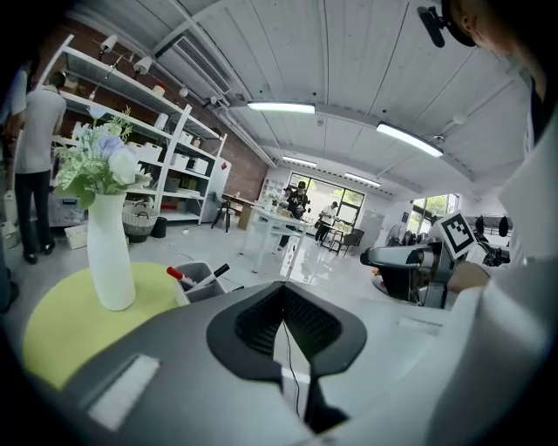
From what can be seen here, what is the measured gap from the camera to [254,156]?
171.04 inches

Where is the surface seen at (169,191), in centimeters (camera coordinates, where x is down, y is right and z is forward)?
(-46.4, -171.3, 165.9)

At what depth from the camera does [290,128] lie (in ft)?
9.405

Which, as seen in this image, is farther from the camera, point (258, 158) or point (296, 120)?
point (258, 158)

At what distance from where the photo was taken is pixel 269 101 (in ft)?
5.487

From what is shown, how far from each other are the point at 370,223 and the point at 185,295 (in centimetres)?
553.0

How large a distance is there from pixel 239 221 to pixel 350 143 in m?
3.339

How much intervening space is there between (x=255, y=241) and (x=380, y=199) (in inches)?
192.80

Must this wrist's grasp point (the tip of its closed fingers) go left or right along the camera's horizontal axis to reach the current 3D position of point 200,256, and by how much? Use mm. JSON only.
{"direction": "left", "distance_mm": 1012}

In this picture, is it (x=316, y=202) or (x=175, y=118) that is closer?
(x=175, y=118)

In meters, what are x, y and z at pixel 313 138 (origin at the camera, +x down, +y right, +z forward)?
(-2.117, 0.838, 2.971)

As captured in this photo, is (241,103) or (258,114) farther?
(258,114)

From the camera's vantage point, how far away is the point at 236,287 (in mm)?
1211

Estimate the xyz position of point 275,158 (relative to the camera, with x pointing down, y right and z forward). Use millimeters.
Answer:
(-2571, -181, 5049)

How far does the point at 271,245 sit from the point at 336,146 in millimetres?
2951

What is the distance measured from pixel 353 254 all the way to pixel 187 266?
17.581 feet

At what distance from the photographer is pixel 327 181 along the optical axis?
4.802m

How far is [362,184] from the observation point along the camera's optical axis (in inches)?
178.47

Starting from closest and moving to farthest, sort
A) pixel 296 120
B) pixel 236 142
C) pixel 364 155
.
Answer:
pixel 296 120
pixel 364 155
pixel 236 142

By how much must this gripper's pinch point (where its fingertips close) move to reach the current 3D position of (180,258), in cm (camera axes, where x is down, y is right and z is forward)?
(37.6, -115.2, 116.6)

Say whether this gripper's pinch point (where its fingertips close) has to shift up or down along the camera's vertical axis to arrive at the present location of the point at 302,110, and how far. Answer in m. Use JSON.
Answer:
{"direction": "up", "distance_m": 1.767}

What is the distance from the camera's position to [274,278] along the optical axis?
1.624 metres

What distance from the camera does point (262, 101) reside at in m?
1.702

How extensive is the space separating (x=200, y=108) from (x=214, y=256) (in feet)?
9.431

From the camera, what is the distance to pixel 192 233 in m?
2.002

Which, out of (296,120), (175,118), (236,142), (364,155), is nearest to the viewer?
(175,118)

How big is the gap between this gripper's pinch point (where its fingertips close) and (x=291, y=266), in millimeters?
2040
